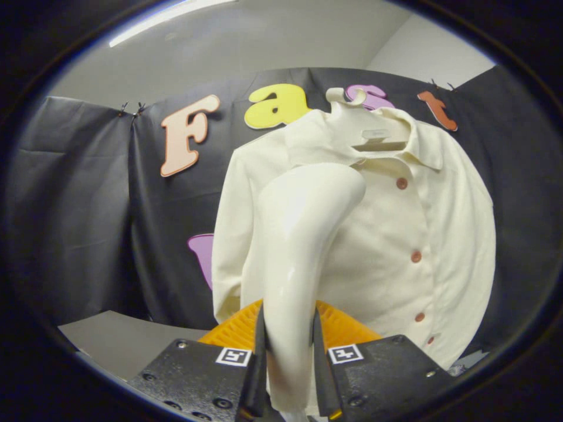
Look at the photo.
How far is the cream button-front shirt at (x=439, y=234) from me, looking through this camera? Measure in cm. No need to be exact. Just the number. 18
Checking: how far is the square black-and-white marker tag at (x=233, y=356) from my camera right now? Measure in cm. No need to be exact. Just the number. 6
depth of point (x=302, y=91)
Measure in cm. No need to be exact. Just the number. 57
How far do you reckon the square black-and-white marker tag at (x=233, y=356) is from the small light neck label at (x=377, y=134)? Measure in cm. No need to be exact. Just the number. 28
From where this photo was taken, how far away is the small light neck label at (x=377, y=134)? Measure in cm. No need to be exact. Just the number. 21
